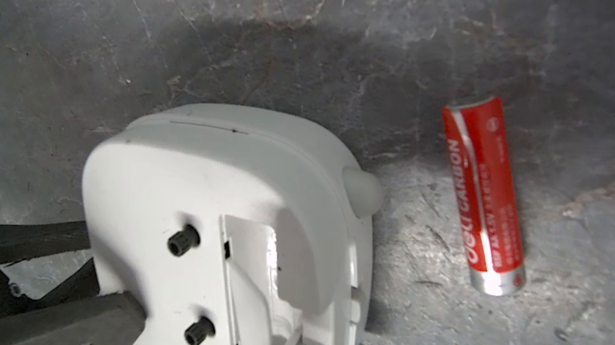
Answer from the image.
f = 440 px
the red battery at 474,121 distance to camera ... 10.2 cm
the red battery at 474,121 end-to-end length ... 4.7 cm
